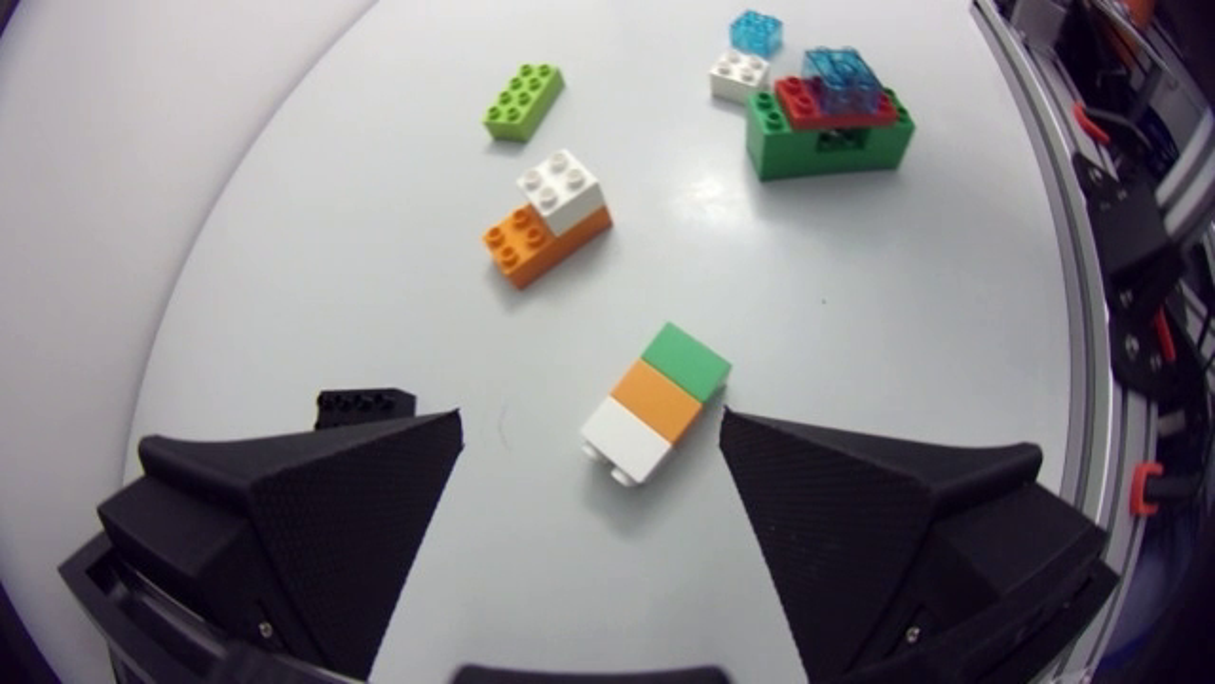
Stretching a string straight from the camera to each, which of the orange brick at (648, 392) or the small green plastic duplo brick at (513, 120) needs more string? the small green plastic duplo brick
A graduated filter darkens the photo progressively toward its bottom edge. Which of the small green plastic duplo brick at (513, 120) or the orange brick at (648, 392) gets darkened more? the orange brick
